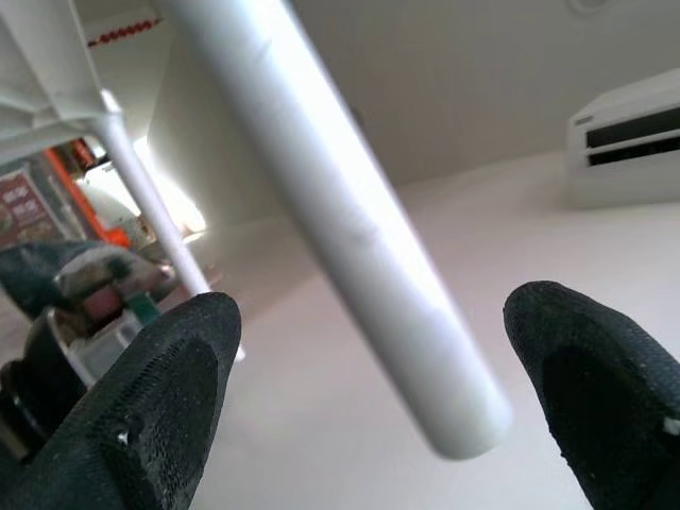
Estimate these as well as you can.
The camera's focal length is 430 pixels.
Depth estimate for pixel [576, 316], please.
The range from the camera to pixel [576, 316] is 77 millimeters.

Depth estimate for pixel [205, 358], please.
The range from the camera to pixel [205, 358] is 81 millimeters.

Depth estimate for pixel [163, 332], please.
The range from the camera to pixel [163, 332] is 76 millimeters.

Depth estimate for pixel [572, 415], please.
The range from the camera to pixel [572, 415] is 79 millimeters.

Depth estimate for pixel [639, 492], please.
The range from the camera to pixel [639, 492] is 63 millimeters.

Depth estimate for pixel [169, 451], please.
The range from the camera to pixel [169, 451] is 68 millimeters.

distance pixel [163, 332] and pixel [576, 316]
Taking depth into account, pixel [163, 332] and pixel [576, 316] are 74 millimeters apart.

